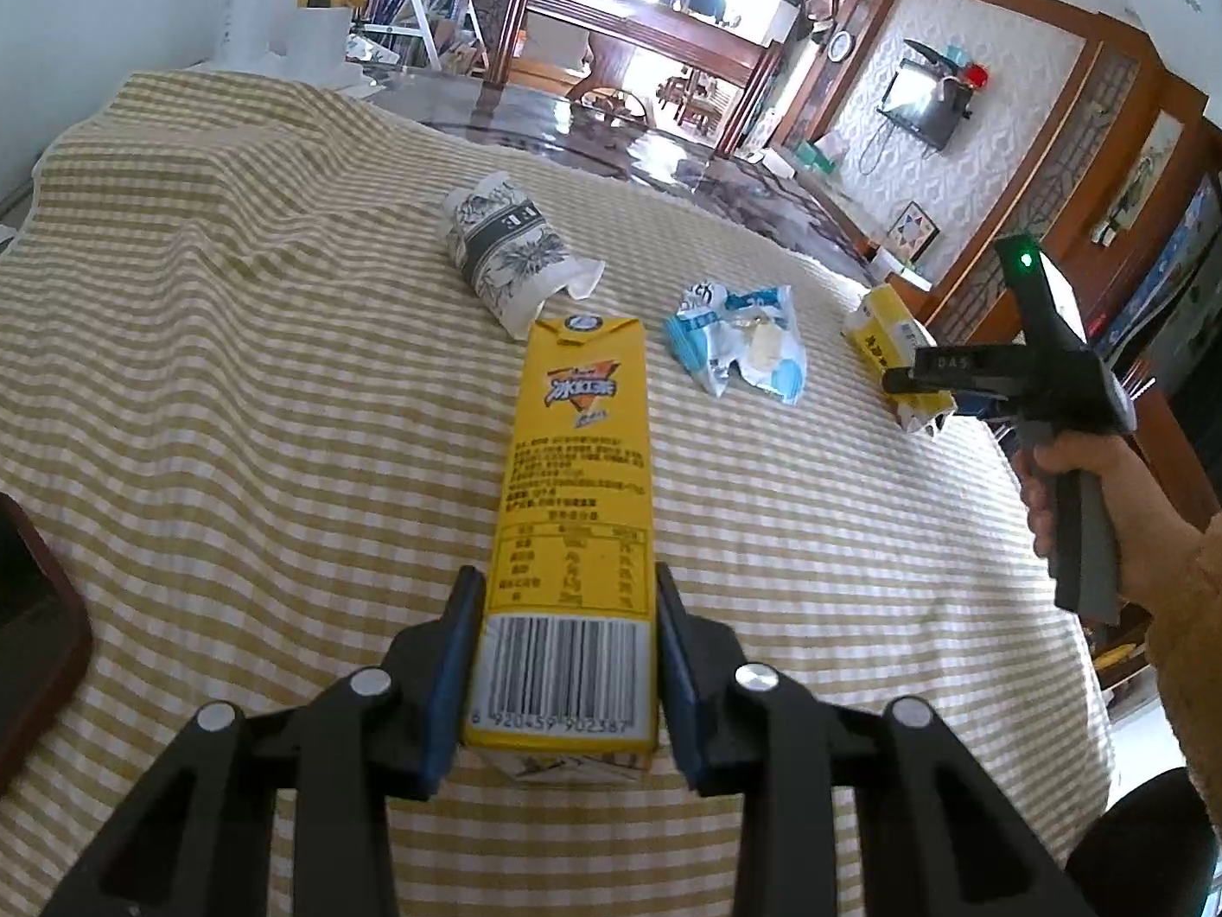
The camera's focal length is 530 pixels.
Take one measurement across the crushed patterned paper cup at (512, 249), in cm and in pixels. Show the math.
True size ≈ 5.0 cm
Edges: (470, 289), (546, 218)
Apparent size = √((546 − 470)² + (289 − 218)²) = 104 px
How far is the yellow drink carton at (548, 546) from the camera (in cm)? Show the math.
True size ≈ 3.3 cm
Edges: (492, 546), (652, 546)
Apparent size = 652 − 492 = 160 px
Distance from the camera = focal length × true size ÷ apparent size = 530 × 3.3 ÷ 160 = 10.9 cm
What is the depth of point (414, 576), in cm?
15.8
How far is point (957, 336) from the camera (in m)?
2.096
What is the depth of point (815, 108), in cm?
328.6
